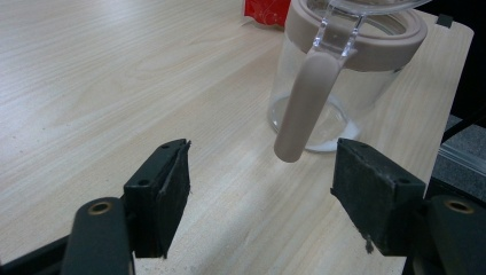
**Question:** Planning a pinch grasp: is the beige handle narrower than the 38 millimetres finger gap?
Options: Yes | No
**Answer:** Yes

